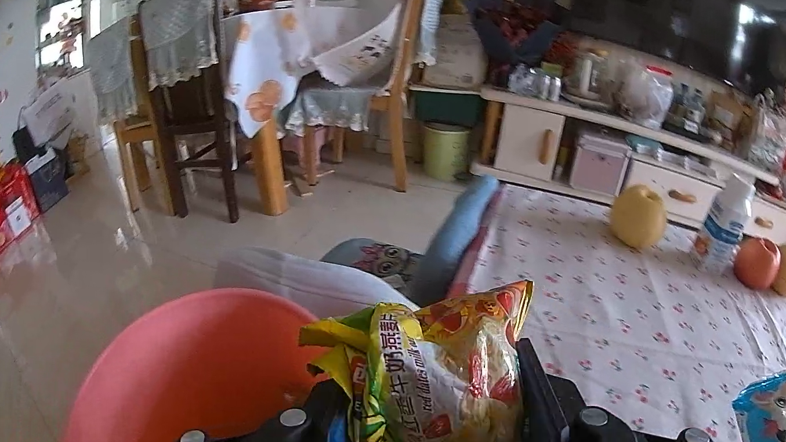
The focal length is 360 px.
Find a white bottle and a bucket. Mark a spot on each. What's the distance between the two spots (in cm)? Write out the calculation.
White bottle: at (718, 238), depth ≈ 36.1 cm
Bucket: at (444, 141), depth ≈ 147.7 cm
Offset in the image plane ≈ 59.8 cm
Depth offset = 147.7 - 36.1 = 111.6 cm
Distance = √(offset in the image plane² + depth offset²) = √(59.8² + 111.6²) = 126.6 cm
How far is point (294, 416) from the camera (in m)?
0.074
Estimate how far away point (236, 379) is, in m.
0.249
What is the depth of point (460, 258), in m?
0.377
